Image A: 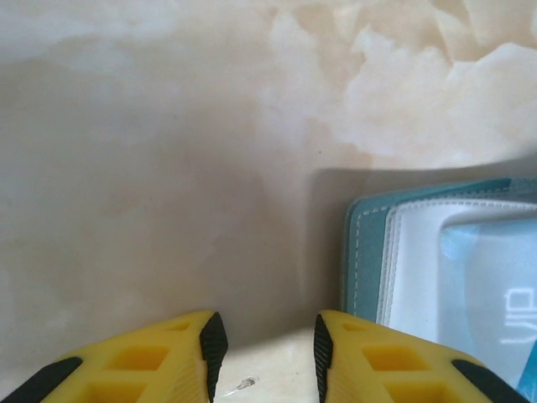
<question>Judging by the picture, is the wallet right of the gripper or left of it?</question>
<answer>Right.</answer>
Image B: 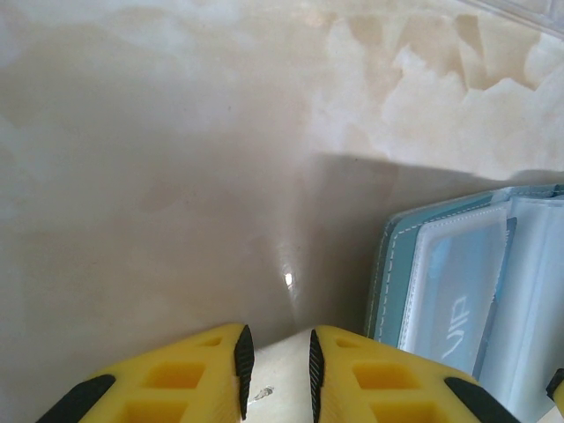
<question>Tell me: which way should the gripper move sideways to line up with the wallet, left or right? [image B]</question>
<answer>Right.</answer>
